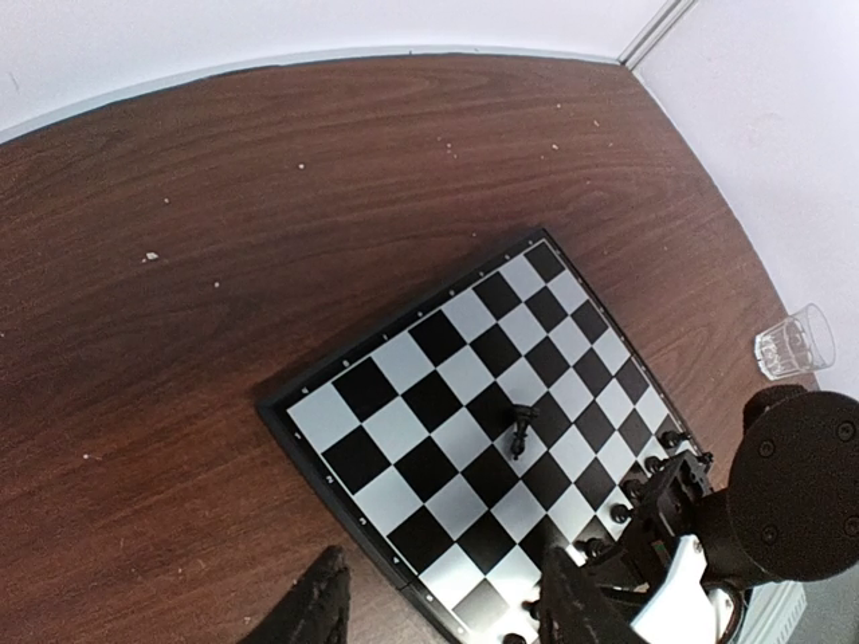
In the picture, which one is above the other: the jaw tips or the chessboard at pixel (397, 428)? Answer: The chessboard at pixel (397, 428)
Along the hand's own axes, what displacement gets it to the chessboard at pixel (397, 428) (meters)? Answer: Left 0.030 m, down 0.081 m and forward 0.166 m
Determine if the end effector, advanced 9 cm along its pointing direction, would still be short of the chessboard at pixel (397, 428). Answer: Yes
